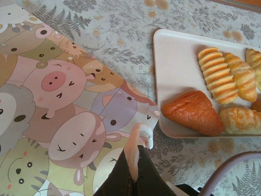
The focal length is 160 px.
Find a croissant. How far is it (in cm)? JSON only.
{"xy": [241, 76], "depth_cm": 39.2}
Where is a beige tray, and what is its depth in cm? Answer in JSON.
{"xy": [175, 61], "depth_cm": 39.7}
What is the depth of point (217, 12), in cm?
50.1
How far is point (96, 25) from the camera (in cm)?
36.5
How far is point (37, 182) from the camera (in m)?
0.161
